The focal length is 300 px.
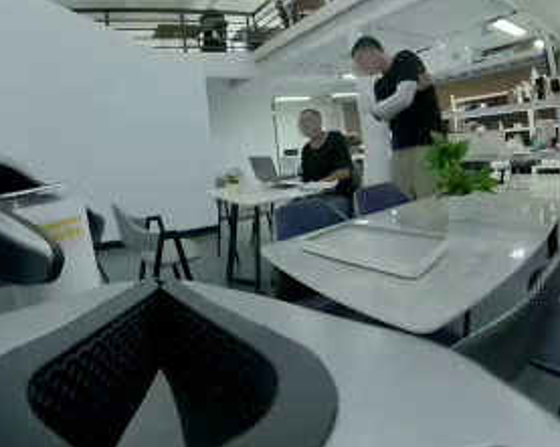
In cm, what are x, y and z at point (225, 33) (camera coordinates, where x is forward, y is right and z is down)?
(517.1, -85.3, -365.7)

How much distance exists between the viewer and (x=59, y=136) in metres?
2.367

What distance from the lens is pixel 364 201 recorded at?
158.9cm

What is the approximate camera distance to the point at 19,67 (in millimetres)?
1926

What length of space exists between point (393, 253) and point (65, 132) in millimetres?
2952

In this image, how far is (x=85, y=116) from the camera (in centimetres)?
250.7

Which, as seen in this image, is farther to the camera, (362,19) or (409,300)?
(362,19)

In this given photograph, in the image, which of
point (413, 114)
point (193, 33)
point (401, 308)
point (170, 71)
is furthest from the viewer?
point (193, 33)

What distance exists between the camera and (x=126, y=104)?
279.6cm

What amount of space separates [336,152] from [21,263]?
9.372 ft

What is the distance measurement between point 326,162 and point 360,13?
2099 millimetres

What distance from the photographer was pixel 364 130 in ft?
12.748

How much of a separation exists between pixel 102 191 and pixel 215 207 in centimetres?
150.0

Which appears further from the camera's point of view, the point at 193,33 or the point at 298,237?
the point at 193,33

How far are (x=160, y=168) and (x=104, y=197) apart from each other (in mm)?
736

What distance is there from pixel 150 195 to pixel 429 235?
293.6cm

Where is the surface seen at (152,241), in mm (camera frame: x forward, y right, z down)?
(1934, -814, 149)

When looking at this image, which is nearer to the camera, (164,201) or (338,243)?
(338,243)

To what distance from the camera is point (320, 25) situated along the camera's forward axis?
383.0 cm

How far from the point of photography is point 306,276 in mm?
874

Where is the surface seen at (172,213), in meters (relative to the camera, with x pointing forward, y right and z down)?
(3.507, -1.236, -0.084)

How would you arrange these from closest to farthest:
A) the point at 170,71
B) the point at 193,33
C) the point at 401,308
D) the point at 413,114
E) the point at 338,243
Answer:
the point at 401,308 < the point at 338,243 < the point at 413,114 < the point at 170,71 < the point at 193,33

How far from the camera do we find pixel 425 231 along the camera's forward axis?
41.01 inches
